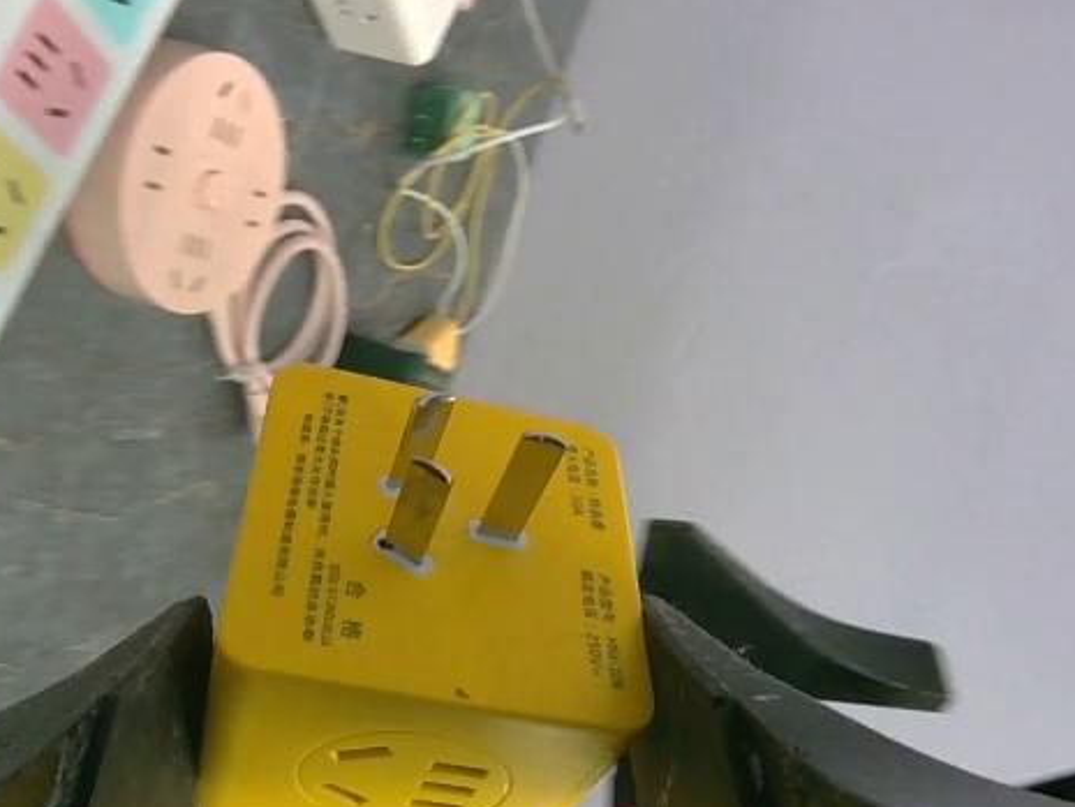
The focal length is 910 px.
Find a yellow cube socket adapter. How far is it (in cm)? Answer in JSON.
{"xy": [431, 678], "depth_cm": 11.6}
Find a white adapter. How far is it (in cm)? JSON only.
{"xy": [384, 3], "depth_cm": 38.3}
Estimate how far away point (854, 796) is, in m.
0.070
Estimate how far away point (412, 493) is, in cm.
12.1
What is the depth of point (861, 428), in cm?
70.4
